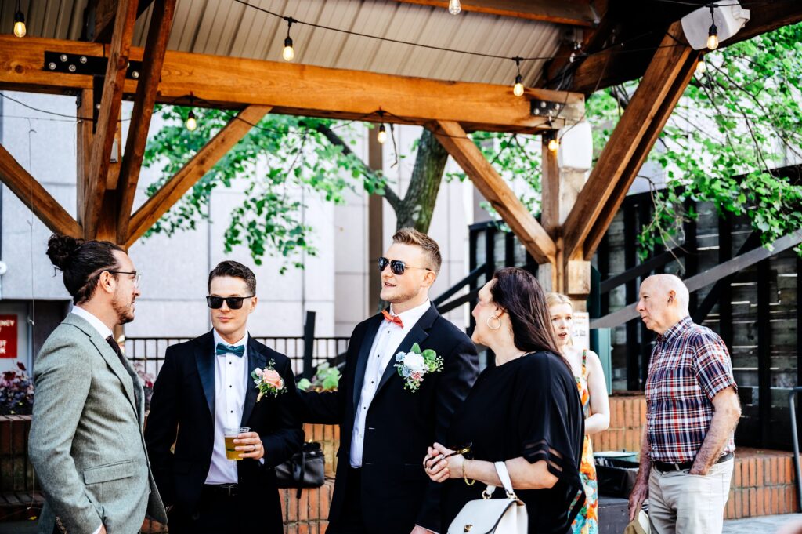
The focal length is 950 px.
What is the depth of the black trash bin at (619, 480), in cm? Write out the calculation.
Opposite edges: (595, 466), (638, 466)
Physical size ≈ 28.2 cm
Size in pixels = 638 − 595 = 43 px
Distance = focal length × physical size / size in pixels = 950 × 28.2 / 43 = 623.0 cm
